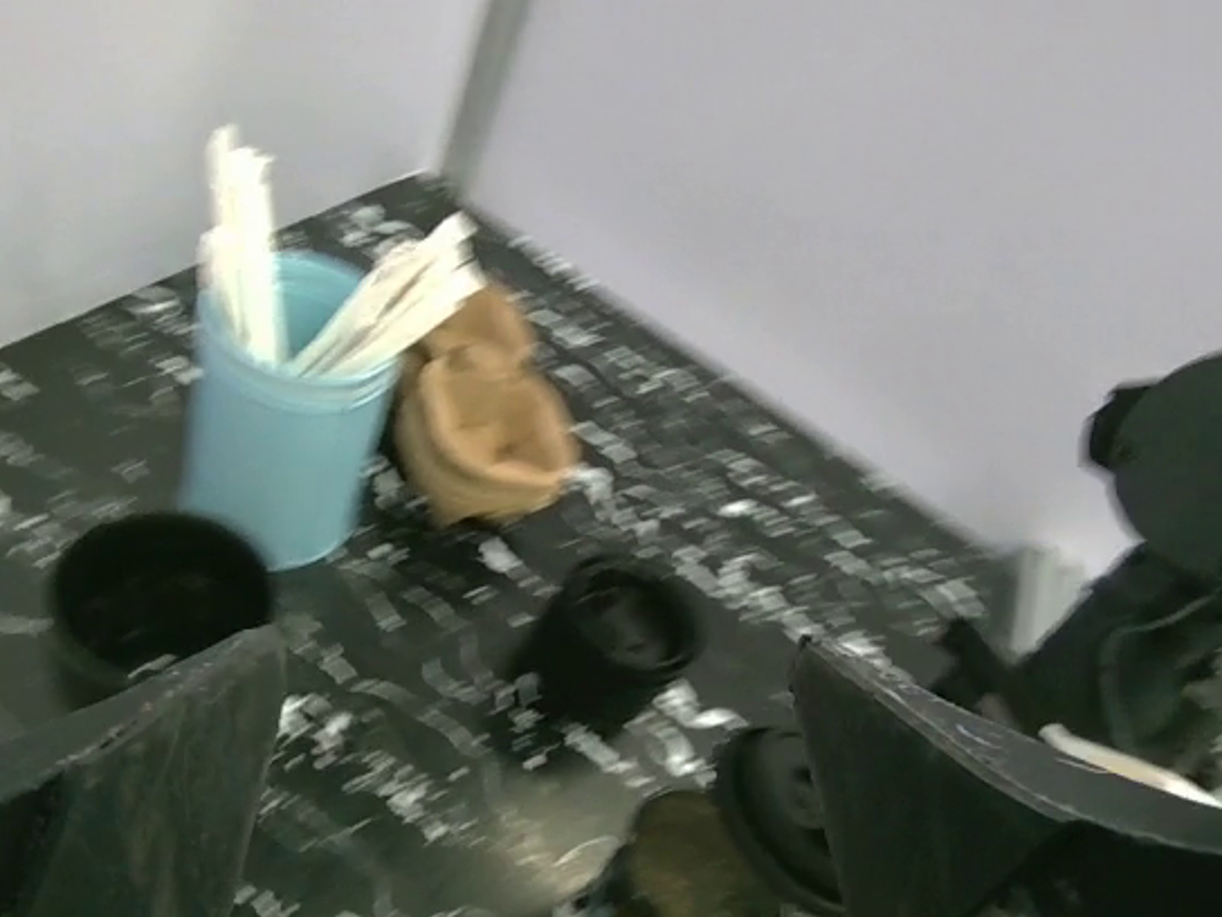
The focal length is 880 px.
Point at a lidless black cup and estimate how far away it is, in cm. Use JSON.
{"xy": [618, 634], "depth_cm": 52.4}
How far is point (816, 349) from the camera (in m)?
0.881
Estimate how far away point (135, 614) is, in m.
0.407
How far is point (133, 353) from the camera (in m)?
0.616
